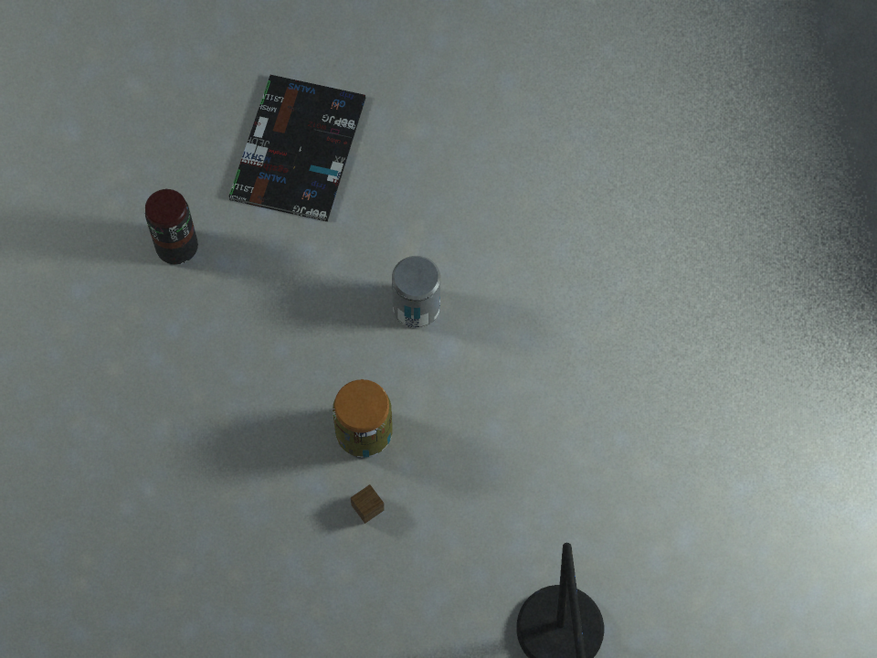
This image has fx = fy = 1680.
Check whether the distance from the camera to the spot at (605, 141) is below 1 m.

Nope

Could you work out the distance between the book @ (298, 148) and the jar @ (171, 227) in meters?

Roughly 0.29 m

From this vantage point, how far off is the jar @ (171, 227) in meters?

Roughly 2.54 m

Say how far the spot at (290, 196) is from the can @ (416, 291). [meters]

Roughly 0.31 m

